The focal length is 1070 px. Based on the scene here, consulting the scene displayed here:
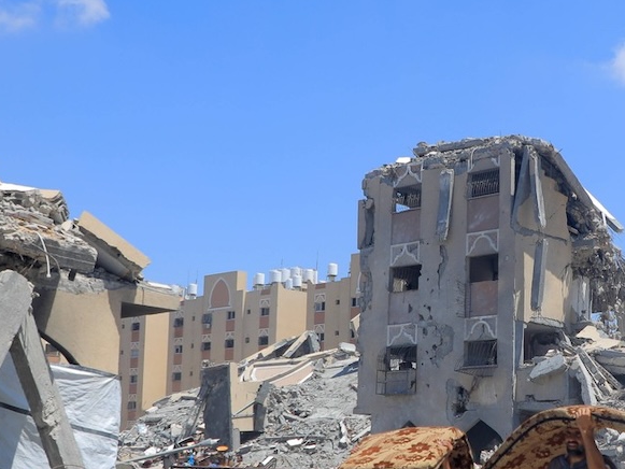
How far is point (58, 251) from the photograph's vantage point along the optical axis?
13.0 metres

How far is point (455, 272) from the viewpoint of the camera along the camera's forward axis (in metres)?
35.6

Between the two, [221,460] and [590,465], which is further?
[221,460]

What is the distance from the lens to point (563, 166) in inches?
1385

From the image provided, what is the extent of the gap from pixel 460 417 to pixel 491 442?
1.46 meters

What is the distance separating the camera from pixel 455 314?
35231 mm

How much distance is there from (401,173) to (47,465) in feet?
84.4

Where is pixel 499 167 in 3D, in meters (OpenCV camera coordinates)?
(6.14, -2.22, 34.99)

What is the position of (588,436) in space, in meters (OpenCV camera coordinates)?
(1.67, 1.22, 6.30)

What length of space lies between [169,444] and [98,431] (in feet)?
97.1

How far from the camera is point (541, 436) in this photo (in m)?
6.70

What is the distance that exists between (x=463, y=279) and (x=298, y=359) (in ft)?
75.8

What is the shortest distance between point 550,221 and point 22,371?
82.3 feet

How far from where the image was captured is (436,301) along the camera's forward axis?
35.9 m

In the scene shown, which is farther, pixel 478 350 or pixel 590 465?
pixel 478 350

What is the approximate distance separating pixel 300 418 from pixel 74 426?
1115 inches

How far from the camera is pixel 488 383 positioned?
113 feet

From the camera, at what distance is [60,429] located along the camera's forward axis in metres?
12.8

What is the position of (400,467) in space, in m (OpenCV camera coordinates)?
(0.56, 1.50, 6.83)

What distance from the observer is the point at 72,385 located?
14.7 m
